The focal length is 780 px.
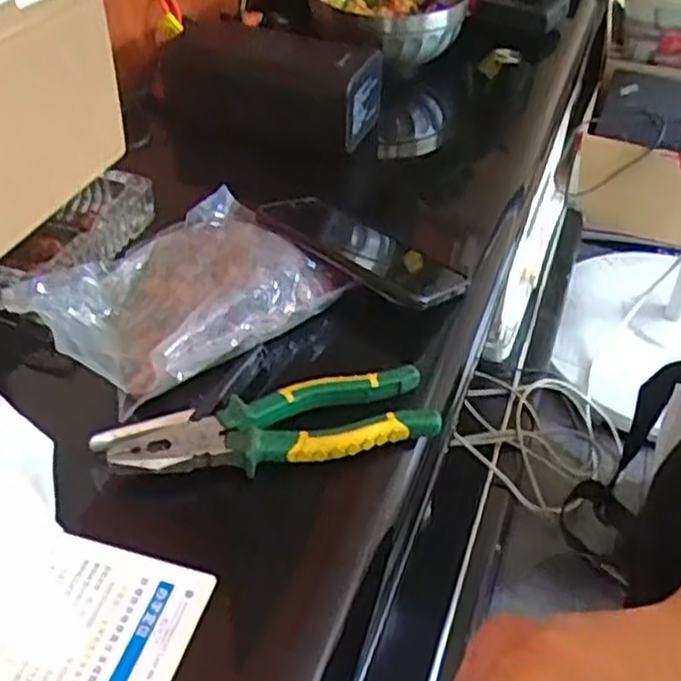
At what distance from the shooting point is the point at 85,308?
51.6cm

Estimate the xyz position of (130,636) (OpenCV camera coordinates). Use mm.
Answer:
(-103, 145, 385)

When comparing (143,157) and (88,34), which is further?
(143,157)

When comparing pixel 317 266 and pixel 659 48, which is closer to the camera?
pixel 317 266

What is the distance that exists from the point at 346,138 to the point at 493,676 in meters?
0.57

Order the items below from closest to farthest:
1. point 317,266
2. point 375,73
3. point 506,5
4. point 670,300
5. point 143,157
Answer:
point 317,266 < point 375,73 < point 143,157 < point 506,5 < point 670,300

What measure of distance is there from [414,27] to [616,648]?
0.74m

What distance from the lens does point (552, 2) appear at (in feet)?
2.96

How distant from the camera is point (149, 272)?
542mm

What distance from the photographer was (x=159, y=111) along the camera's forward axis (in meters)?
0.79

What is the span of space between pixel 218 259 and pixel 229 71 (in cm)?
27.5

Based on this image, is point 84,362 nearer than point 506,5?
Yes

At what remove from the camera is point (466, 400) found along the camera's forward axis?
920 mm

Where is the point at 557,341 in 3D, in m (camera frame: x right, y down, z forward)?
(0.292, 0.002, 1.051)

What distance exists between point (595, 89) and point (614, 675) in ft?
3.99

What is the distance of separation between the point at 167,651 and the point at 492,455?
1.856ft

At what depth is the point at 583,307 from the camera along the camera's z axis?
3.604ft

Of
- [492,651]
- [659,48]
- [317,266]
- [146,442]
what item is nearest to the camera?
[492,651]

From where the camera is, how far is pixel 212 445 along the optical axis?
1.489 ft

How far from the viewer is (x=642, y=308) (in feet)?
3.46

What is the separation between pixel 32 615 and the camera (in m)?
0.39

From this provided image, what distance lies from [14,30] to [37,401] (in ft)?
0.85

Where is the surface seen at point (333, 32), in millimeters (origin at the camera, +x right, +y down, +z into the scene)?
(-8, -334, 844)
